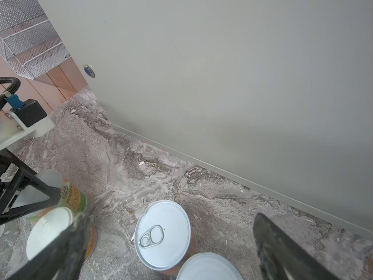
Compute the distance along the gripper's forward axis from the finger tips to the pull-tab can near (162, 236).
6.9 centimetres
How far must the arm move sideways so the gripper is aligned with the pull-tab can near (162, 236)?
0.8 centimetres left
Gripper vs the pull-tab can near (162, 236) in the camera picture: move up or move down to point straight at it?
down
